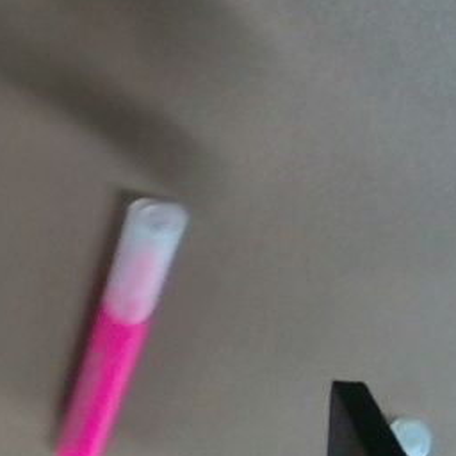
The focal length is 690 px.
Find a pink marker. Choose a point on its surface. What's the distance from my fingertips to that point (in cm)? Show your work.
Where the fingertips would meet: at (125, 421), depth ≈ 16.4 cm
Pink marker: at (154, 223), depth ≈ 18.7 cm
Ahead = object depth - fingertip depth = 18.7 - 16.4 = 2.3 cm
Right of the fingertips ≈ 0.6 cm
Down from the fingertips ≈ -4.5 cm
Straight-line distance = sqrt(ahead^2 + right^2 + down^2) = sqrt(2.3^2 + 0.6^2 + (-4.5)^2) = 5.1 cm
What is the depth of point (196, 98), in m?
0.167
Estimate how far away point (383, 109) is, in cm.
17.0
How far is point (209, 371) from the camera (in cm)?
23.1
